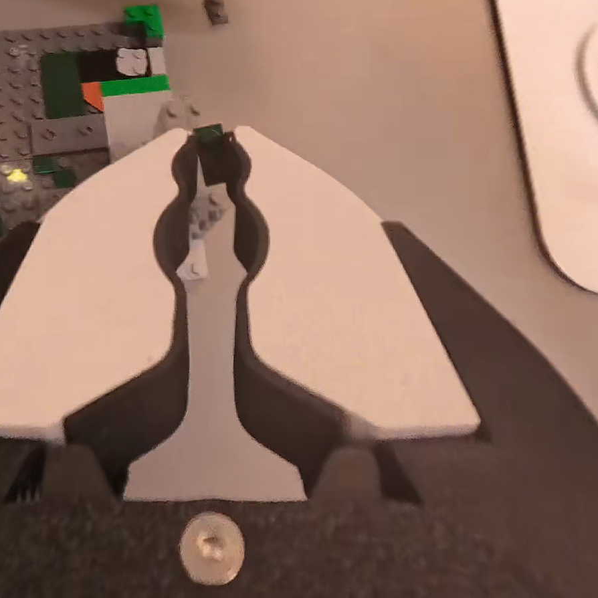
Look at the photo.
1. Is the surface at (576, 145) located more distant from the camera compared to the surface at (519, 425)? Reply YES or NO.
YES.
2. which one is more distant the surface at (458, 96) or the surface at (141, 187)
The surface at (458, 96).
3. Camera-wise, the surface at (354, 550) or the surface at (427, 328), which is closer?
The surface at (354, 550).
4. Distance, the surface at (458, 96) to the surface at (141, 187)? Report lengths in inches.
9.3 in.
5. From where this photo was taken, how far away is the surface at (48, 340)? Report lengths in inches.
2.9 in.
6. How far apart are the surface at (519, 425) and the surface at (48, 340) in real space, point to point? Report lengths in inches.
2.4 in.
